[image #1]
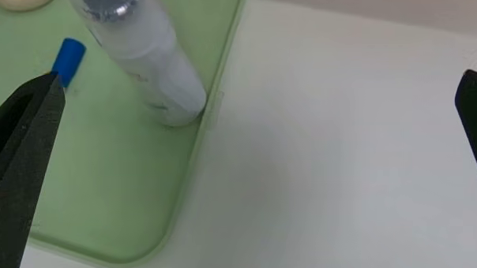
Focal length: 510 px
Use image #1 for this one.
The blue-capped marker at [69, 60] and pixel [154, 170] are 11.0 centimeters apart.
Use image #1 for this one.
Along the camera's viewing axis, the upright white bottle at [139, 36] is 24.9 centimeters out.
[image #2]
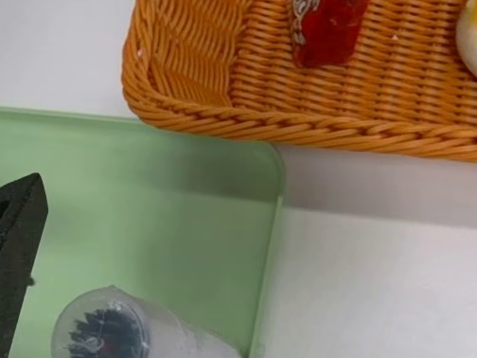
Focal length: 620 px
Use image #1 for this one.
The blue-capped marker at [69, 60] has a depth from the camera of 38.3 centimeters.
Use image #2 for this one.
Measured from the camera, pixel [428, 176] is 36.9 centimeters away.
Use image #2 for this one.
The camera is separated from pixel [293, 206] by 37.8 centimeters.
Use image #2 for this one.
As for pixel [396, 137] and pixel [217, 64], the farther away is pixel [217, 64].
